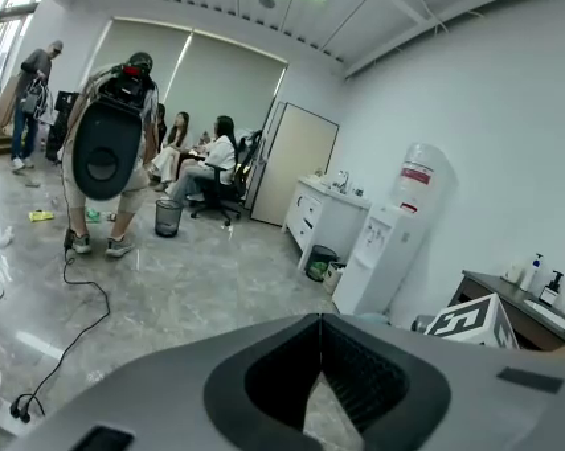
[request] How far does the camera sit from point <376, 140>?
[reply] 1.94 metres
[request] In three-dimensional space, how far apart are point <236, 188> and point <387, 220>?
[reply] 1.91 metres
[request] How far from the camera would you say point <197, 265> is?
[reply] 1.52 metres
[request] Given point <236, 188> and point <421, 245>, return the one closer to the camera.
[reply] Point <421, 245>
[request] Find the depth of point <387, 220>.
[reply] 1.16 metres
